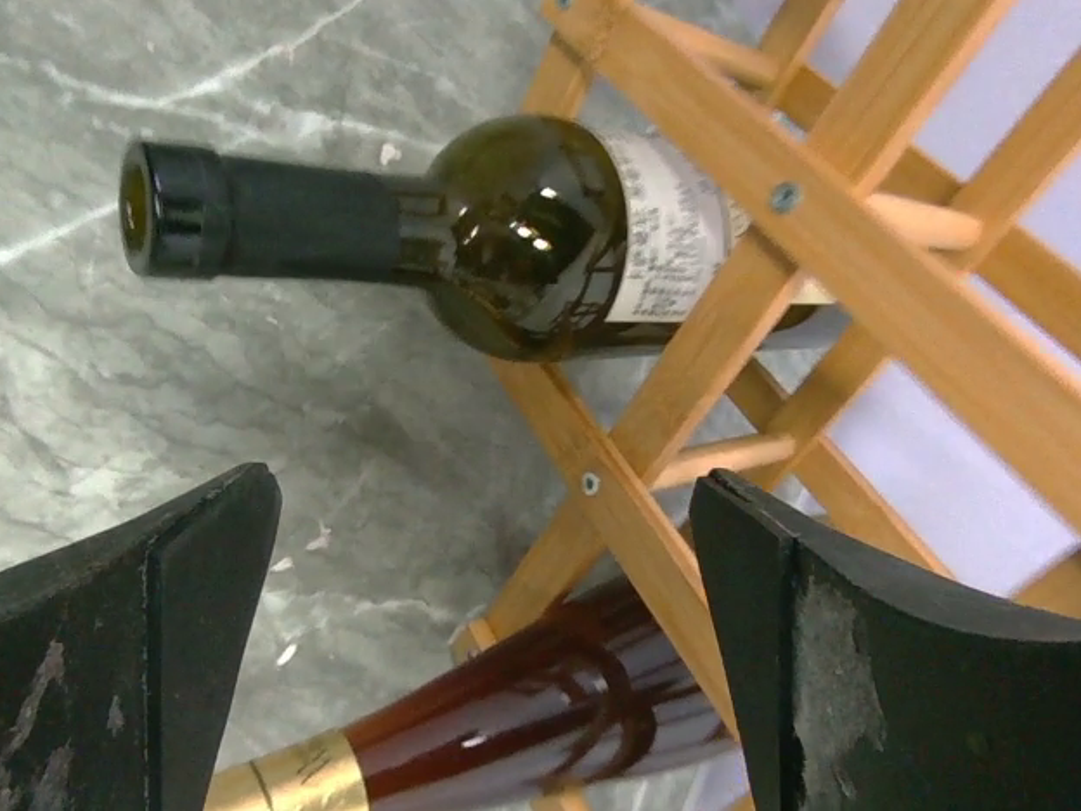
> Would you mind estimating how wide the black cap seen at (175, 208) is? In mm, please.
24 mm
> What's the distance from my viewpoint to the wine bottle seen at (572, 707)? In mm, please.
237 mm
